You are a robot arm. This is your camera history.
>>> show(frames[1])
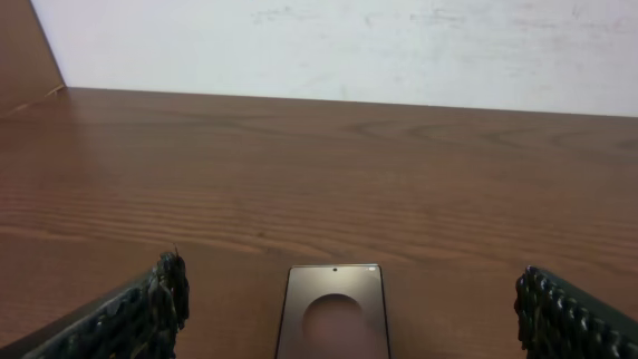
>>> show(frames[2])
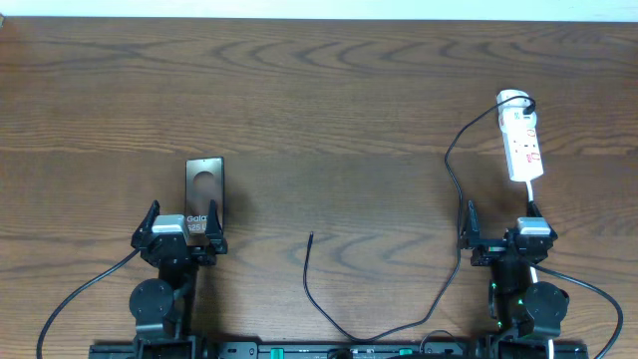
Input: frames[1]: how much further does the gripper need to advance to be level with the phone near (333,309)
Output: 12.6 centimeters
